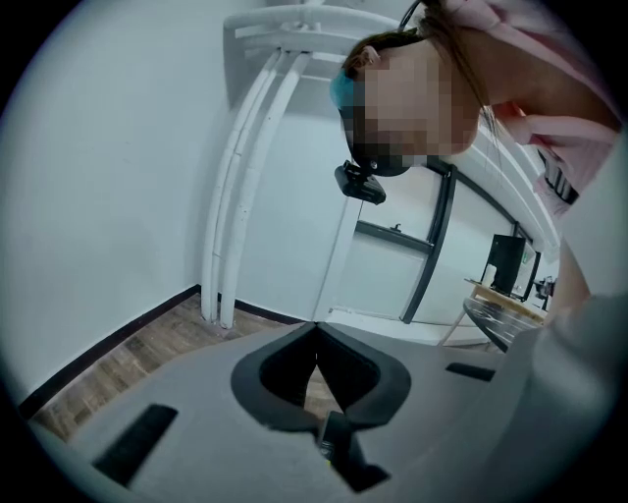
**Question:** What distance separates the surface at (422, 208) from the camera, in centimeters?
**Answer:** Roughly 119 cm

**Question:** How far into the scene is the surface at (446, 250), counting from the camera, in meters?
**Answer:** Roughly 1.21 m

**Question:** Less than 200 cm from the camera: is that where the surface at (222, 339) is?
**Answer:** Yes

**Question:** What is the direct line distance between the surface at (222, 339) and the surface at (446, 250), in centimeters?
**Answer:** Roughly 204 cm

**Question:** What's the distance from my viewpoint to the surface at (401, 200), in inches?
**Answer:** Roughly 46 in

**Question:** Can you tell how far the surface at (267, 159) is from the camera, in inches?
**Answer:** Roughly 34 in

